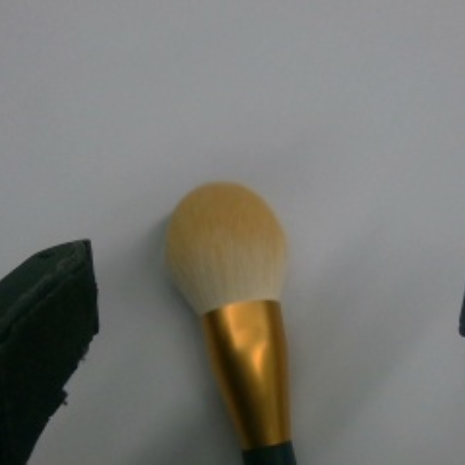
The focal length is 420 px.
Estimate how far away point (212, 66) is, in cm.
22.8
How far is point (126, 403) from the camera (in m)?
0.155
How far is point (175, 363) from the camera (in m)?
0.162
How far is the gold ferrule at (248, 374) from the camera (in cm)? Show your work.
True size ~ 2.4 cm
Edges: (217, 379), (288, 368)
Size in pixels = sqrt((288 - 217)**2 + (379 - 368)**2) = 72 px
Distance from the camera = focal length * true size / size in pixels = 420 * 2.4 / 72 = 14.0 cm
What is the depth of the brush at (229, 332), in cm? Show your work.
True size ~ 8.6 cm
Edges: (223, 182), (234, 422)
Size in pixels = sqrt((234 - 223)**2 + (422 - 182)**2) = 240 px
Distance from the camera = focal length * true size / size in pixels = 420 * 8.6 / 240 = 15.1 cm
